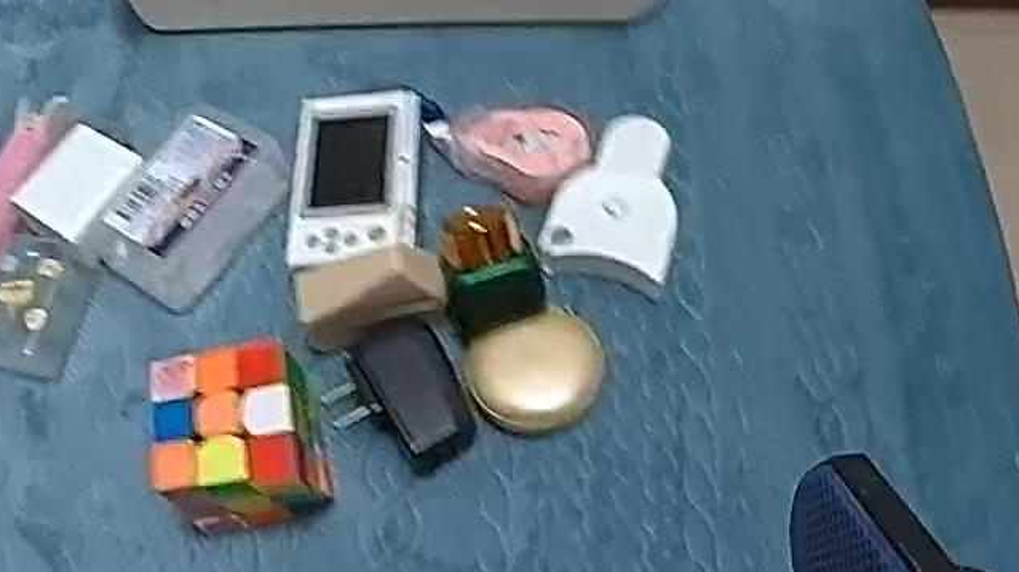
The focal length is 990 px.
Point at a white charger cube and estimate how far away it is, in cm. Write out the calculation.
Location: (71, 182)
Opposite edges: (38, 229), (111, 138)
Span in pixels = sqrt((111 - 38)^2 + (229 - 138)^2) = 117 px
True span ≈ 5.7 cm
Distance from the camera = focal length * true span / span in pixels = 990 * 5.7 / 117 = 48.2 cm
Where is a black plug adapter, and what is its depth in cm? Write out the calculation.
Location: (422, 414)
Opposite edges: (372, 327), (458, 456)
Span in pixels = sqrt((458 - 372)^2 + (456 - 327)^2) = 155 px
True span ≈ 6.1 cm
Distance from the camera = focal length * true span / span in pixels = 990 * 6.1 / 155 = 39.0 cm
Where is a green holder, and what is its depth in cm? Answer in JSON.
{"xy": [494, 278], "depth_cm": 38.3}
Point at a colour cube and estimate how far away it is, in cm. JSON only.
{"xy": [238, 438], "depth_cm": 34.3}
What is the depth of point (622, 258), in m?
0.392
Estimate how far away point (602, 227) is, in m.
0.402
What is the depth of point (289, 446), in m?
0.338
